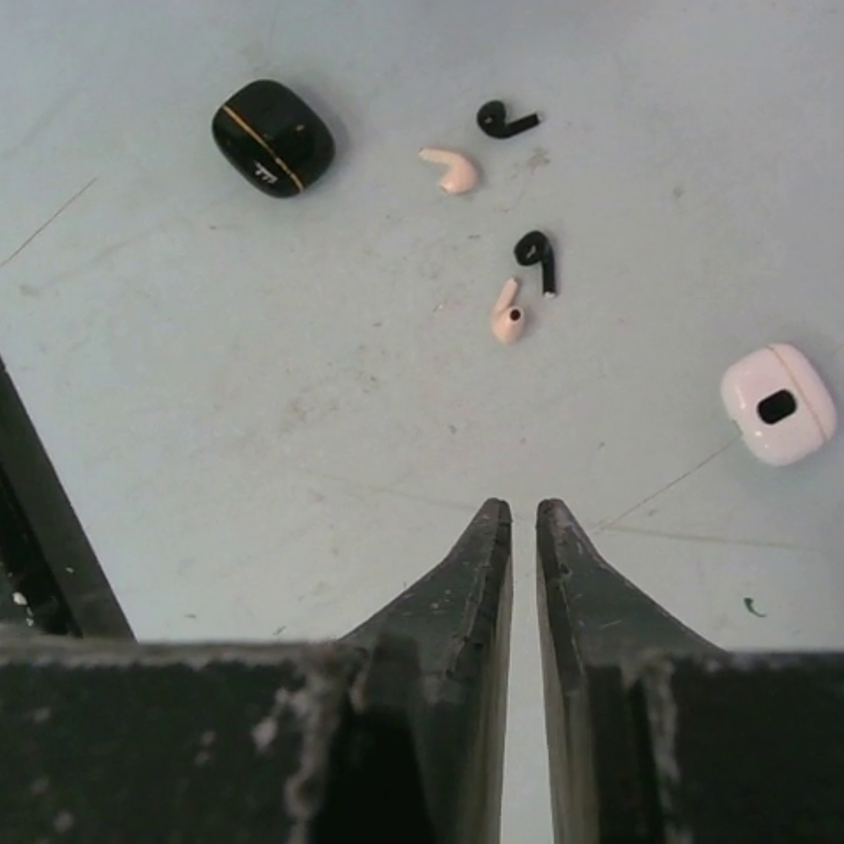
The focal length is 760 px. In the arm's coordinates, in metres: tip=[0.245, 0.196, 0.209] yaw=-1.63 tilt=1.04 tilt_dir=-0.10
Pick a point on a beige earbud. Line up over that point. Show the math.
Beige earbud: pixel (505, 312)
Where the gripper would land: (494, 530)
Error right in the image ~ 0.004 m
Error up in the image ~ 0.099 m
Image right, in the arm's axes = (cos(yaw), sin(yaw)) = (cos(-1.63), sin(-1.63)) = (-0.059, -0.998)
Image up, in the arm's axes = (-sin(yaw), cos(yaw)) = (0.998, -0.059)
Move = error right * image right + error up * image up = 0.004 * (-0.059, -0.998) + 0.099 * (0.998, -0.059) = (0.099, -0.010) m
Target = tip + move = (0.245, 0.196) + (0.099, -0.010) = (0.344, 0.186) m
Distance to move = sqrt(0.099**2 + (-0.010)**2) = 0.100 m
Lined up to begin with (within 0.02 m)? 0.100 >= 0.02, so no
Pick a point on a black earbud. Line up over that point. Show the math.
Black earbud: pixel (494, 123)
Where the gripper would land: (494, 530)
Error right in the image ~ 0.000 m
Error up in the image ~ 0.194 m
Image right, in the arm's axes = (cos(yaw), sin(yaw)) = (cos(-1.63), sin(-1.63)) = (-0.059, -0.998)
Image up, in the arm's axes = (-sin(yaw), cos(yaw)) = (0.998, -0.059)
Move = error right * image right + error up * image up = 0.000 * (-0.059, -0.998) + 0.194 * (0.998, -0.059) = (0.194, -0.011) m
Target = tip + move = (0.245, 0.196) + (0.194, -0.011) = (0.439, 0.185) m
Distance to move = sqrt(0.194**2 + (-0.011)**2) = 0.194 m
Lined up to begin with (within 0.02 m)? 0.194 >= 0.02, so no
